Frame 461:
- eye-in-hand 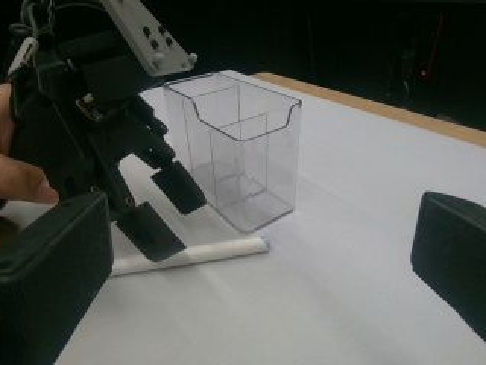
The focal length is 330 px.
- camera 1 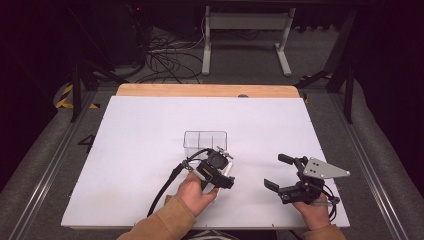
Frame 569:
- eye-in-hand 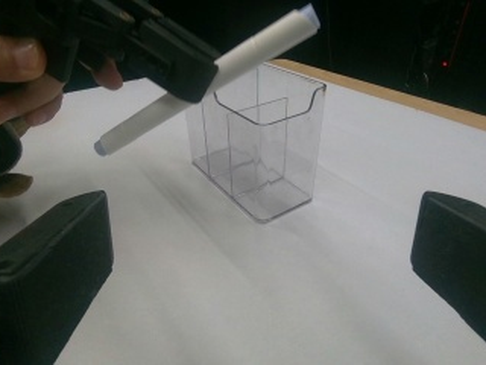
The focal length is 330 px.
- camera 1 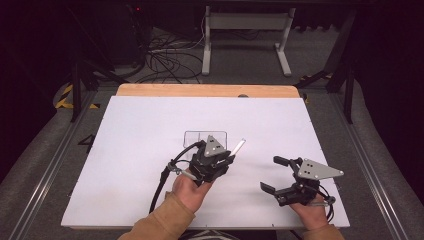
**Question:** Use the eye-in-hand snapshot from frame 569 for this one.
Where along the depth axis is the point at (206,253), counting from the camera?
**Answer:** Approximately 0.241m

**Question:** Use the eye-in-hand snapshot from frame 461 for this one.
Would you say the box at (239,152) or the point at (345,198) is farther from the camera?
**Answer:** The point at (345,198)

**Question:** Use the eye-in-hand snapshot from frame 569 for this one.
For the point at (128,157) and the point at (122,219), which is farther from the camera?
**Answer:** The point at (128,157)

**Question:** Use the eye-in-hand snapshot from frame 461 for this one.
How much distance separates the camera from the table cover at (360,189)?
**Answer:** Approximately 0.329m

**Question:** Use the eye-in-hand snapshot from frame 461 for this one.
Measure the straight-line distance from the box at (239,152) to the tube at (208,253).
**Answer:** Approximately 0.078m

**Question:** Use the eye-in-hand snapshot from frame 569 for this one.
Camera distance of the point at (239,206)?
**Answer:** Approximately 0.282m

